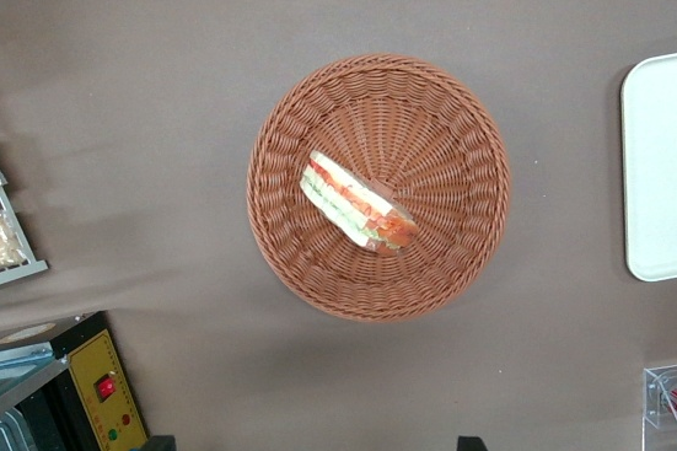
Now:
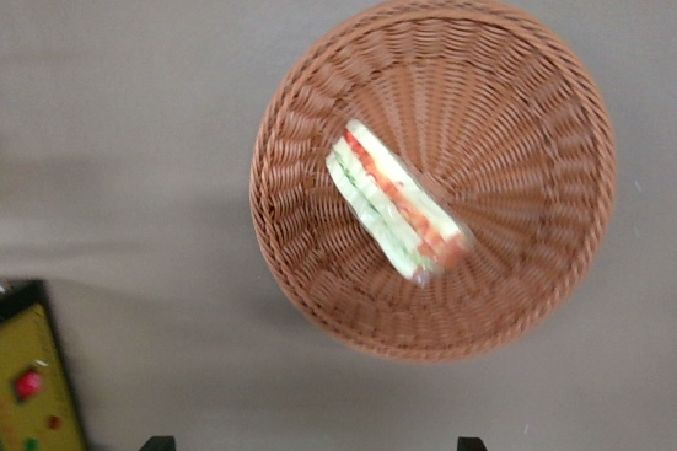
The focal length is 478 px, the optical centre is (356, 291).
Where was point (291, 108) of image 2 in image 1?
[268, 150]
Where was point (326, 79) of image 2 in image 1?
[288, 126]
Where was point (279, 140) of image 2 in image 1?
[263, 174]
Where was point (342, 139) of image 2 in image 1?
[308, 166]
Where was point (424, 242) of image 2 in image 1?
[370, 220]
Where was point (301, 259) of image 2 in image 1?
[294, 259]
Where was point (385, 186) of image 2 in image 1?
[340, 190]
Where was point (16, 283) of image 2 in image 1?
[88, 314]
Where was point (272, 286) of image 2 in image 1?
[277, 287]
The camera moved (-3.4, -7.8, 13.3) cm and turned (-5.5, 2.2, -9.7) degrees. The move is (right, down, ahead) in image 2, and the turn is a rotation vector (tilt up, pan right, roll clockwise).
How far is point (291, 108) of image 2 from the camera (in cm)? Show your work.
In image 1: (268, 150)
Lens distortion: small
Corrected for the turn = (268, 150) rotated by (5.5, -2.2, 9.7) degrees = (276, 82)
Parallax in y = 82 − 108 = -26 px
Pixels from centre = 82 − 291 = -209 px
Depth = (focal length × move down − pixels from centre × move ahead) ÷ parallax = (478 × (-7.8) − (-209) × 13.3) ÷ (-26) = (-3728.4 − (-2779.7)) ÷ (-26) = -948.7 ÷ (-26) = 36.5 cm
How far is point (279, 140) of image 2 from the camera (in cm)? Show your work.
In image 1: (263, 174)
Lens distortion: small
Corrected for the turn = (263, 174) rotated by (5.5, -2.2, 9.7) degrees = (267, 107)
Parallax in y = 107 − 140 = -33 px
Pixels from centre = 107 − 291 = -184 px
Depth = (focal length × move down − pixels from centre × move ahead) ÷ parallax = (478 × (-7.8) − (-184) × 13.3) ÷ (-33) = (-3728.4 − (-2447.2)) ÷ (-33) = -1281.2 ÷ (-33) = 38.8 cm
